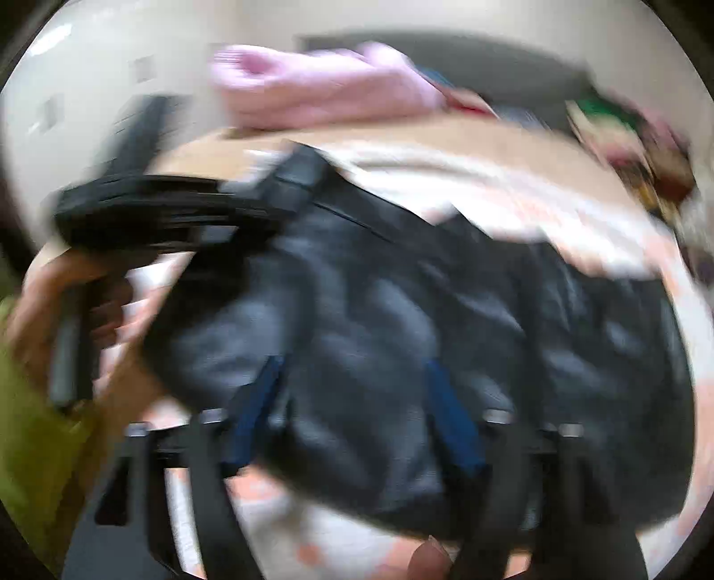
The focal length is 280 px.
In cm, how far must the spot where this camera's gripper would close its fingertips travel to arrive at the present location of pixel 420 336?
4.9

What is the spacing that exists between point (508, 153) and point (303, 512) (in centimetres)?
87.3

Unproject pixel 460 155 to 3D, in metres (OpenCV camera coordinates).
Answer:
(0.253, -0.332, 0.570)

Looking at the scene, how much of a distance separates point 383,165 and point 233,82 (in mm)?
733

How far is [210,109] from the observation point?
176.1 cm

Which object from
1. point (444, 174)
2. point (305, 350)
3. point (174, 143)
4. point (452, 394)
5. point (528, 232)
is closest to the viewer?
point (452, 394)

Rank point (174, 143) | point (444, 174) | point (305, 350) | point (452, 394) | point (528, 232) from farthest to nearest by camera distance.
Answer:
point (174, 143) → point (444, 174) → point (528, 232) → point (305, 350) → point (452, 394)

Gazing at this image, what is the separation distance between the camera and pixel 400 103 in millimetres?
831

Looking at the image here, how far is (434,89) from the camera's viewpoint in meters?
0.973

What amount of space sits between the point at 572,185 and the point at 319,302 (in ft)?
2.328

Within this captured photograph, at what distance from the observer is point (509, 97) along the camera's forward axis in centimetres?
121.8

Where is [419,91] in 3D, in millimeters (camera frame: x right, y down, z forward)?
(251, -792, 851)

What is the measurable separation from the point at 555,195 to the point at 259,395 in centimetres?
54.6

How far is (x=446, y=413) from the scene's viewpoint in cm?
7.8

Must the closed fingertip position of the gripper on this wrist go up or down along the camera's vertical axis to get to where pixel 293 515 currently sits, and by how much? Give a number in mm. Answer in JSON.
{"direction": "down", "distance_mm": 87}

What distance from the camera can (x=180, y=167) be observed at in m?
0.654

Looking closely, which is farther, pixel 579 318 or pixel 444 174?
pixel 444 174

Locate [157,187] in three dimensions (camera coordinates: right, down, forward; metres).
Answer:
(-0.105, -0.056, 0.110)

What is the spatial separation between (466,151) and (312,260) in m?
0.617

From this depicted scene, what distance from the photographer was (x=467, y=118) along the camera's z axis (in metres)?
1.070

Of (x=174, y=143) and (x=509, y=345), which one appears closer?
(x=509, y=345)

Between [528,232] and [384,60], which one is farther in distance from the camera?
[384,60]

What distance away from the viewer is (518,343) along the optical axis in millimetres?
158

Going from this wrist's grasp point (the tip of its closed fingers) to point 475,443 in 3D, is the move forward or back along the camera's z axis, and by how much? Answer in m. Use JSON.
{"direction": "back", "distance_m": 0.067}

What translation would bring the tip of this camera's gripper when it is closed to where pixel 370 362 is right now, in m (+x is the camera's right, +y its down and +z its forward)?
(0.007, 0.002, 0.017)

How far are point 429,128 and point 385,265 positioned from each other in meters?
0.839

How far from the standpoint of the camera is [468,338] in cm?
16.1
